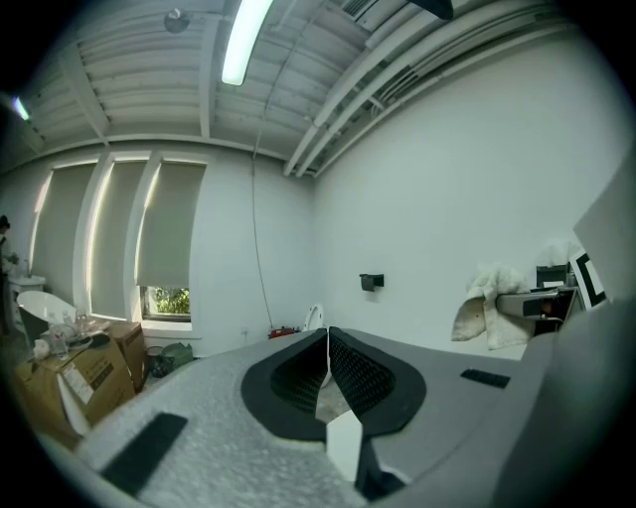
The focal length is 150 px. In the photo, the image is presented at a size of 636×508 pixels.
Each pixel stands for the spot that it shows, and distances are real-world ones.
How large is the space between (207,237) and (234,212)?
1.410 ft

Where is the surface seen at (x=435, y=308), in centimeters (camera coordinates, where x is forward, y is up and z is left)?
(76.0, -32.7, -68.8)

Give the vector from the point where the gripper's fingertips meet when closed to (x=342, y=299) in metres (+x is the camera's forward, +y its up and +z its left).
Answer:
(1.399, -0.408, -0.194)

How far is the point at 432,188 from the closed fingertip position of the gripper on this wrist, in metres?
1.090

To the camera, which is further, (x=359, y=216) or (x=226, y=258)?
(x=226, y=258)

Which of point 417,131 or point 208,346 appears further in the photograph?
point 208,346

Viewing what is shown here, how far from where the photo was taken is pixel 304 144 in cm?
141.8

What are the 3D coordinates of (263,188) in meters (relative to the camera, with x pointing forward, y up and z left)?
(1.820, 0.890, 0.784)

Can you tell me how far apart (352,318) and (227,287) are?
4.621 feet

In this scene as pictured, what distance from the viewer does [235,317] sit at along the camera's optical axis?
1.525 m

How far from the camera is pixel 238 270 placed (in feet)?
5.278

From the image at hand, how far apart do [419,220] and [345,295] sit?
3.158ft

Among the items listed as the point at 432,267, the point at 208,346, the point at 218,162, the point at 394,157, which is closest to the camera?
the point at 432,267

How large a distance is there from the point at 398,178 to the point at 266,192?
1.585 m

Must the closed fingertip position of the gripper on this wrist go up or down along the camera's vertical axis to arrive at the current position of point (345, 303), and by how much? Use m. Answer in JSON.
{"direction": "down", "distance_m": 0.438}

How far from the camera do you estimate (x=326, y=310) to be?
1.745m

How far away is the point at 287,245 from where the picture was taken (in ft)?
6.280

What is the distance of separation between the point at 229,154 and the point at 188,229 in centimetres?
112.2

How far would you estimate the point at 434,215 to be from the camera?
79.2cm

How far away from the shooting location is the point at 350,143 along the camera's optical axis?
136.4 cm

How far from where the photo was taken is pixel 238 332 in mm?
1518

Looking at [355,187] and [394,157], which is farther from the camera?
[355,187]

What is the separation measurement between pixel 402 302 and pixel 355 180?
3.967 ft

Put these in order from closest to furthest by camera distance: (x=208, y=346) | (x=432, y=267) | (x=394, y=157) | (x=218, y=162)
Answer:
(x=432, y=267) < (x=394, y=157) < (x=208, y=346) < (x=218, y=162)

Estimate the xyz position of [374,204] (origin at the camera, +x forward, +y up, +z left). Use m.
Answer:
(1.210, 0.428, -0.438)

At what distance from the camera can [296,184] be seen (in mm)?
2064

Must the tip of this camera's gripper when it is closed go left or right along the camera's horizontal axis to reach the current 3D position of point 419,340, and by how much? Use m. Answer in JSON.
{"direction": "right", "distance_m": 0.636}
